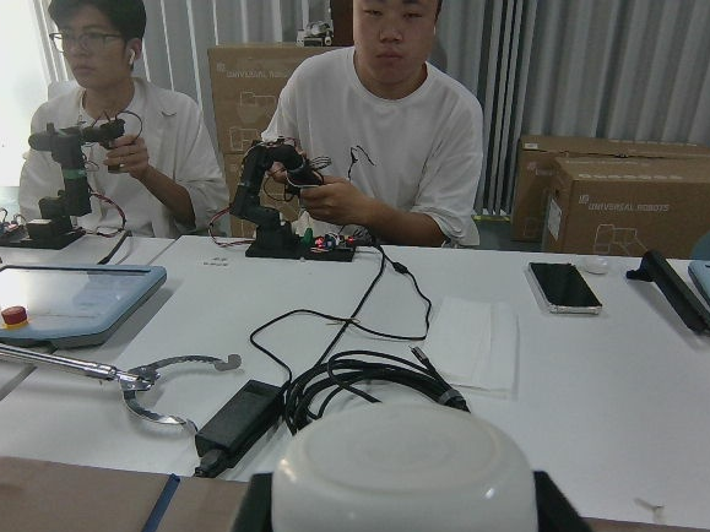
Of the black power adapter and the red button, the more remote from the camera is the red button.
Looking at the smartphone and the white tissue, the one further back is the smartphone.
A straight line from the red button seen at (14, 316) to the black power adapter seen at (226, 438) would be 38.4 centimeters long.
